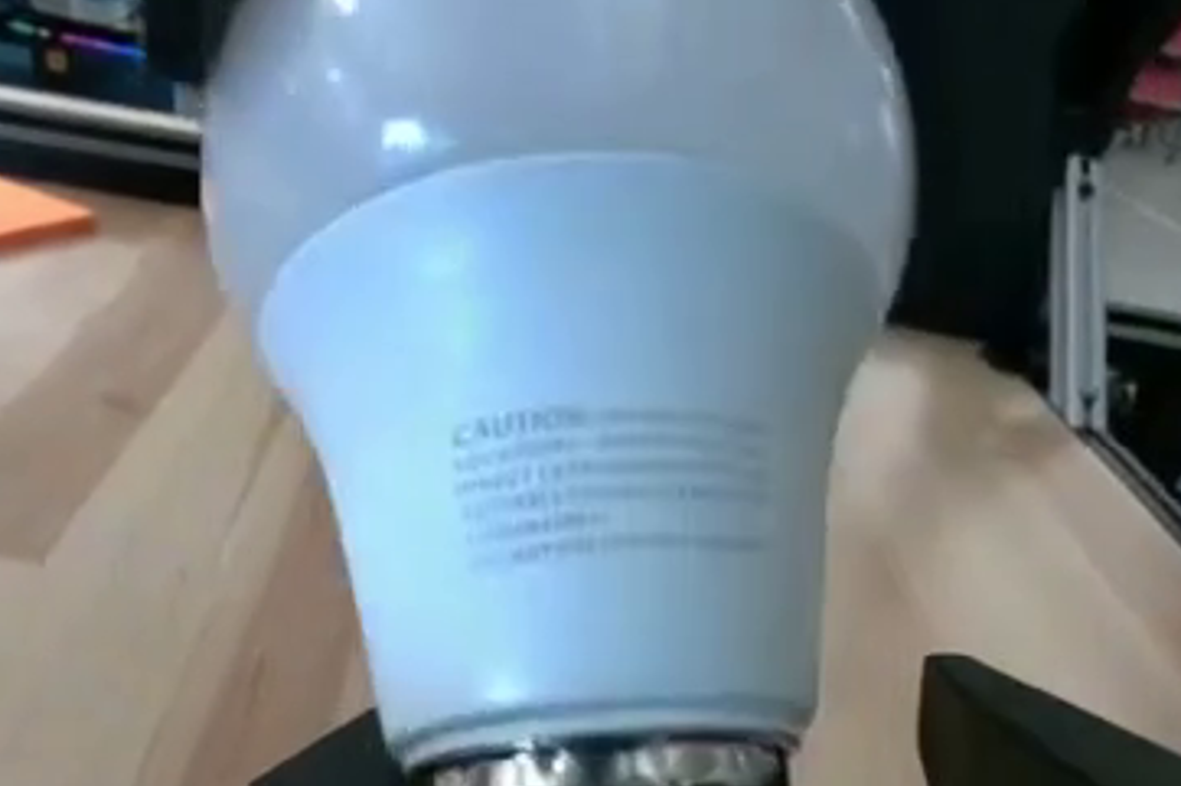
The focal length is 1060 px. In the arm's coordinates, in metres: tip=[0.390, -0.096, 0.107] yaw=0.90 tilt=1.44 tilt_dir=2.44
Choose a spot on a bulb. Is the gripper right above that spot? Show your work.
Bulb: at (562, 197)
Going straight down, the gripper lands at: (721, 704)
Gap right in the image ≈ -0.025 m
Gap up in the image ≈ -0.010 m (measured parallel to the ground, though from here the point appears above the landing spot)
Image right, in the arm's axes = (cos(yaw), sin(yaw)) = (cos(0.90), sin(0.90)) = (0.622, 0.783)
Image up, in the arm's axes = (-sin(yaw), cos(yaw)) = (-0.783, 0.622)
Move = gap right × image right + gap up × image up = -0.025 × (0.622, 0.783) + (-0.010) × (-0.783, 0.622) = (-0.008, -0.026) m
New position = tip + move = (0.390, -0.096) + (-0.008, -0.026) = (0.382, -0.122) m
Length of the move = √((-0.008)² + (-0.026)²) = 0.027 m
Lined up (within 0.02 m)? 0.027 ≥ 0.02, so no
